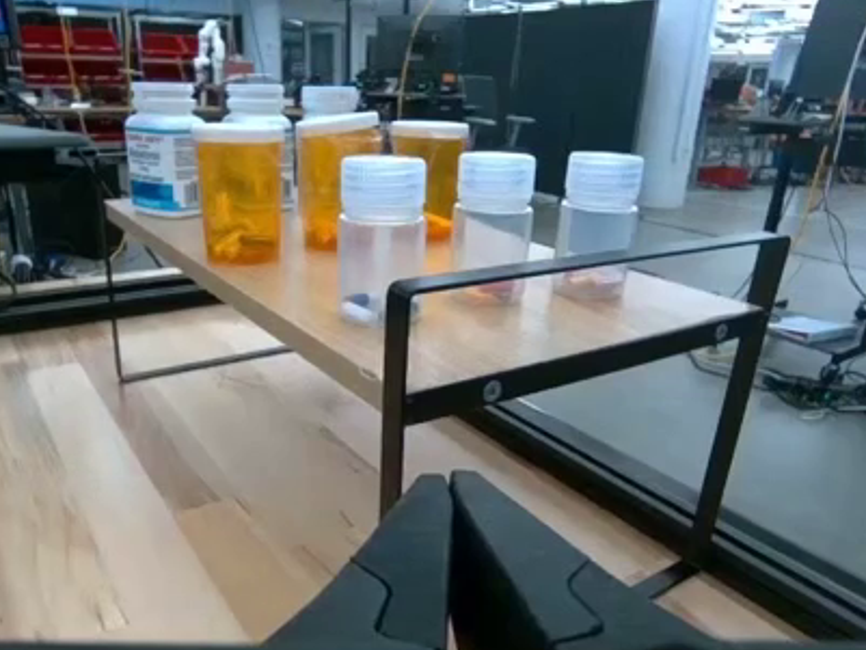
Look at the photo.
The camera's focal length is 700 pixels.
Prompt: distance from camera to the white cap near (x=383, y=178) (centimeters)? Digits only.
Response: 25.8

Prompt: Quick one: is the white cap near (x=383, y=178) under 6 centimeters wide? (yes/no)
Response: yes

